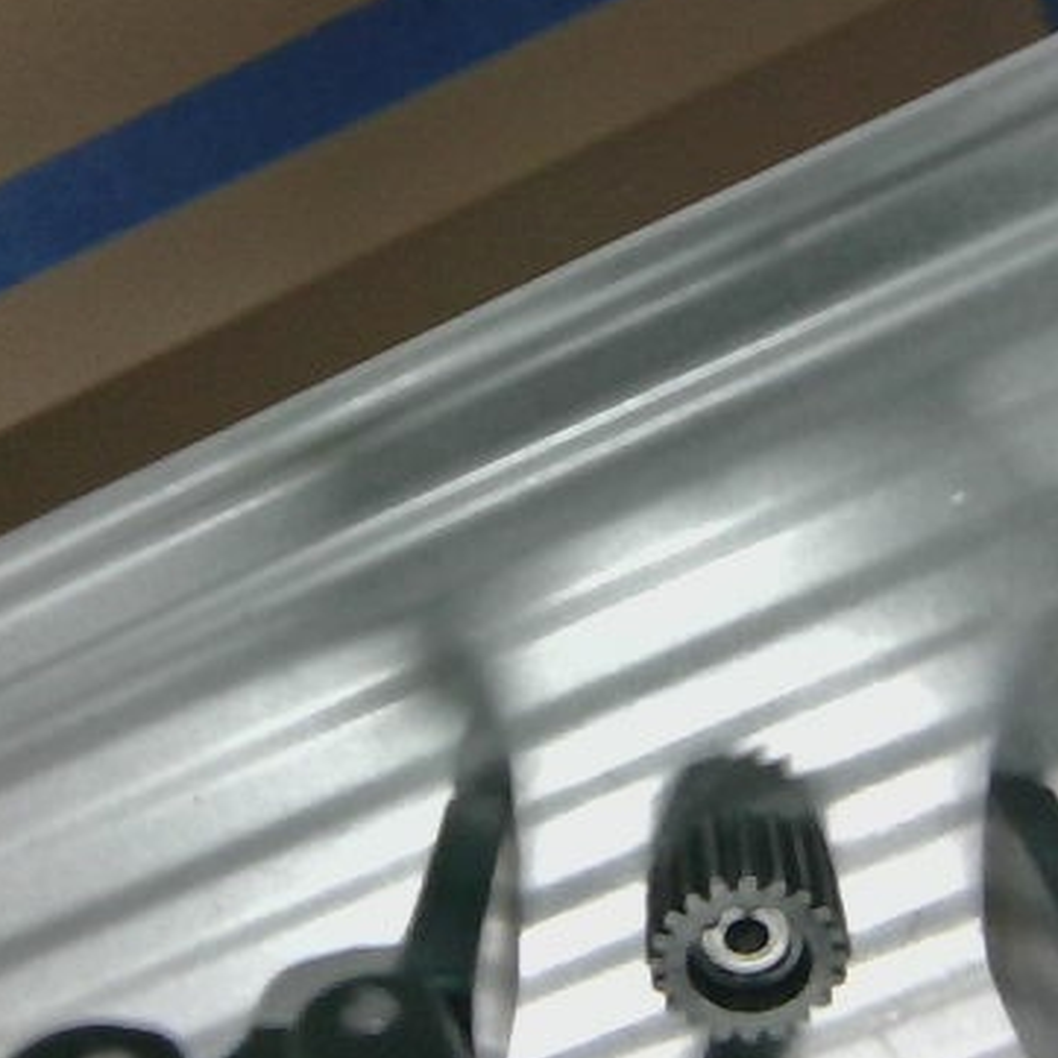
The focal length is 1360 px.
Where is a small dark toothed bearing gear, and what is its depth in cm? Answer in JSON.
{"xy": [745, 927], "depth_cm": 14.9}
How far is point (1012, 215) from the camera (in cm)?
13.7
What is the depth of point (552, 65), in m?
0.137
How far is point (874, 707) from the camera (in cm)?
14.9
